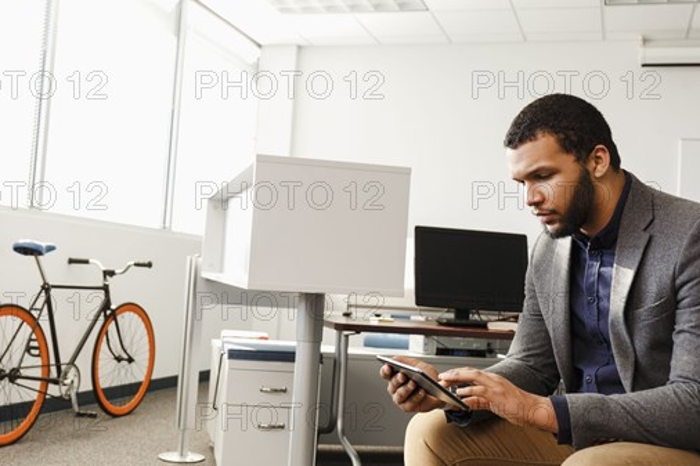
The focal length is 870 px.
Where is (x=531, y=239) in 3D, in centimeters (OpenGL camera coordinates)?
(128, -5, -618)

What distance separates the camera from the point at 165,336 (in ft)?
17.9

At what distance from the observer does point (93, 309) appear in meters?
4.59

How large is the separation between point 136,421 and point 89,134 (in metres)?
1.57

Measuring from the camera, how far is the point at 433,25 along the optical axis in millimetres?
6124

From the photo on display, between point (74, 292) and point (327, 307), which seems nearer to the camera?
point (327, 307)

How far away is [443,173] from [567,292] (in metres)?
4.98

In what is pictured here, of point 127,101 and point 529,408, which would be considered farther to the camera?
point 127,101

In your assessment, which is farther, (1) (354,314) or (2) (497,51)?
(2) (497,51)

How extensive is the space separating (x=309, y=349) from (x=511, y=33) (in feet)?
14.8

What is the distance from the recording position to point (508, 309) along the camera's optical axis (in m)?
3.20

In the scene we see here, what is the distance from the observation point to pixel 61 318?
14.3 ft

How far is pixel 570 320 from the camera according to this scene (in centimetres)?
156

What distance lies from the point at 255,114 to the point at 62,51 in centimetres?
252

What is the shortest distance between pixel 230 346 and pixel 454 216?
3.45m

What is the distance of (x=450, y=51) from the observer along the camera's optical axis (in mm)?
6565

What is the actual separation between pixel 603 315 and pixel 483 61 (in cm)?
521

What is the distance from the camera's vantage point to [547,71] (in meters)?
6.33

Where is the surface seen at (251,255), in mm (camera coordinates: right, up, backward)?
(-236, -53, -2085)

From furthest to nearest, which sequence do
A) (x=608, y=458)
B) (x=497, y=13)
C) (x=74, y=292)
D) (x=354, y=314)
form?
(x=497, y=13) > (x=74, y=292) > (x=354, y=314) > (x=608, y=458)

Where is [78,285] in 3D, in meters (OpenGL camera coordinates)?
(-1.40, -0.27, -4.47)

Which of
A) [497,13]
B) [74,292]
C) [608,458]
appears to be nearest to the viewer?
[608,458]

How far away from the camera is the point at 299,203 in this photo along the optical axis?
2133 mm
